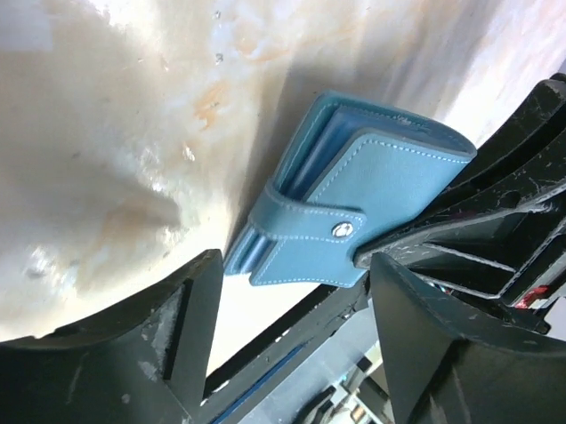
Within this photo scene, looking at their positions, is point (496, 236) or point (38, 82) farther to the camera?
point (496, 236)

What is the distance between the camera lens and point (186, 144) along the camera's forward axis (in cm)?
12.5

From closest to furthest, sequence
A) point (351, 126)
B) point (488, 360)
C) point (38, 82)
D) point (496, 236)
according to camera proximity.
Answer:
point (488, 360)
point (38, 82)
point (351, 126)
point (496, 236)

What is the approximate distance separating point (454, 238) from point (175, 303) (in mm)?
146

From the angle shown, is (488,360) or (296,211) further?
(296,211)

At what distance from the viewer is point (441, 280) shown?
0.670ft

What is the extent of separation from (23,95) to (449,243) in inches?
7.16

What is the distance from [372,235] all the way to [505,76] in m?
0.24

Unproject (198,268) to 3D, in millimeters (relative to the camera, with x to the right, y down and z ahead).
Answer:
(-27, 18, 122)

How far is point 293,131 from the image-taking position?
161 mm

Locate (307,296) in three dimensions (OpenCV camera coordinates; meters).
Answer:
(0.022, 0.074, 0.336)

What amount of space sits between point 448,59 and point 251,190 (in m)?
0.15

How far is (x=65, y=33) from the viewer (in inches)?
3.24

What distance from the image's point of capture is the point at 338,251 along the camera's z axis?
18.9 cm

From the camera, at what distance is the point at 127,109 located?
0.339 ft

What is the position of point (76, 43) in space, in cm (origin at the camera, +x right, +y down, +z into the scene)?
(-4.5, -3.7, 8.5)

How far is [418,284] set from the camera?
0.346ft

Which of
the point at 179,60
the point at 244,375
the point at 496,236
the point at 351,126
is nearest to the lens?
the point at 179,60

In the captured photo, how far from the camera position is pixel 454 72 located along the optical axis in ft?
0.80

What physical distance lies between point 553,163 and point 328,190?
95 millimetres

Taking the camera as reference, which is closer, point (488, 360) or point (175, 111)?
point (488, 360)

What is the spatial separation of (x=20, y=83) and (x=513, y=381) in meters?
0.10

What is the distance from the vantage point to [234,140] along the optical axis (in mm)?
140
